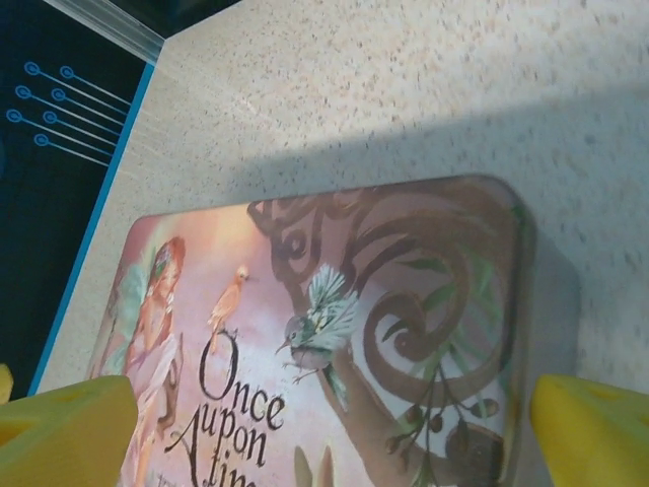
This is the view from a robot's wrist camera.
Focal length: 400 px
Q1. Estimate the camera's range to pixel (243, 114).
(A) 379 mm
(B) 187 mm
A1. A

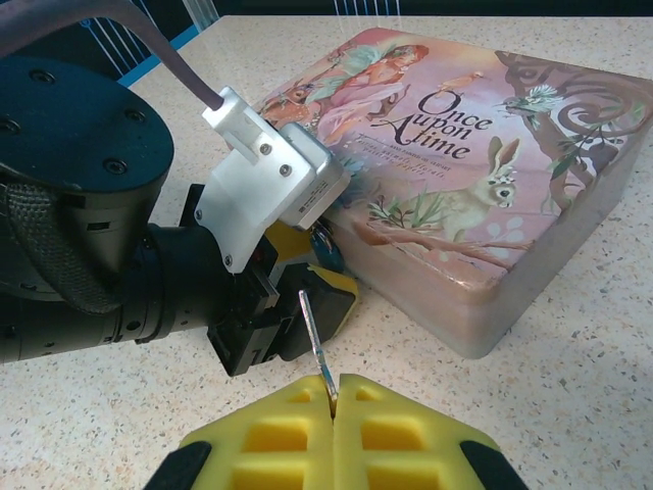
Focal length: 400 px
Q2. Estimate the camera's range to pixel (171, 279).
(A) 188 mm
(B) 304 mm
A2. A

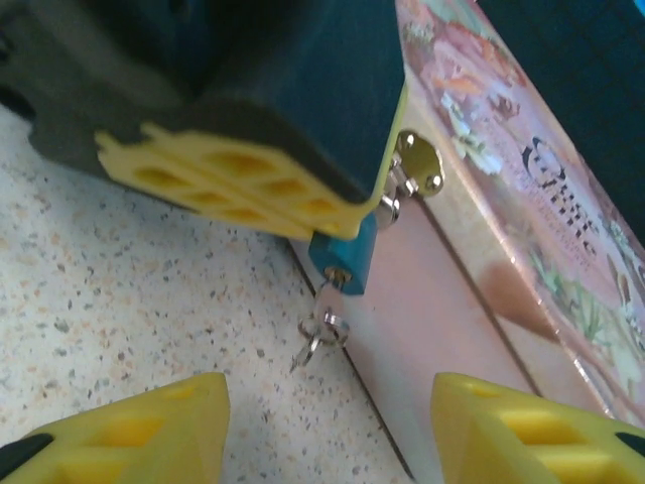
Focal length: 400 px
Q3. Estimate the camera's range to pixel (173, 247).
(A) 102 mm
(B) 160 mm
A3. B

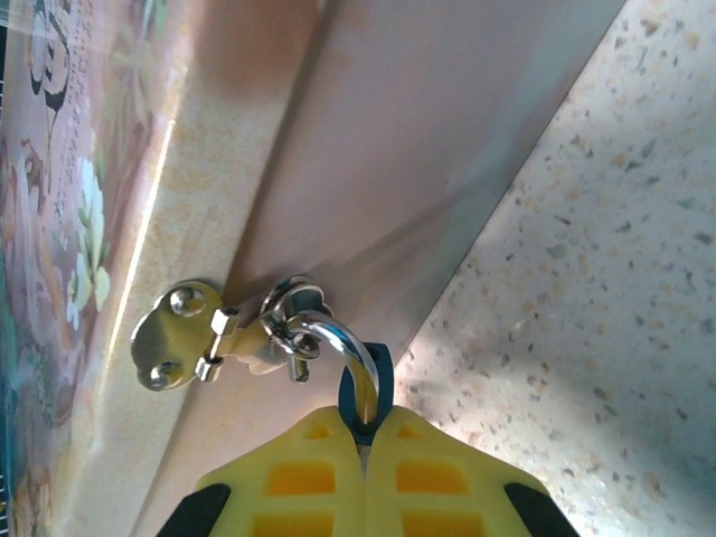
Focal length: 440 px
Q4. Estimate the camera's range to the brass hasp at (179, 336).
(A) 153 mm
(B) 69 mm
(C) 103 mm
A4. B

